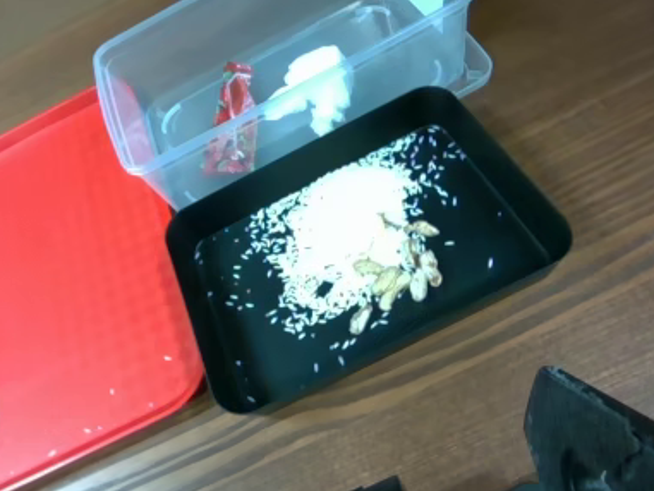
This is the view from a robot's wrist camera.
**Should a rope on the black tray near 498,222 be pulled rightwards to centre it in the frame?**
No

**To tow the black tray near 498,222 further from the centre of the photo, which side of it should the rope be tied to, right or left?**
Right

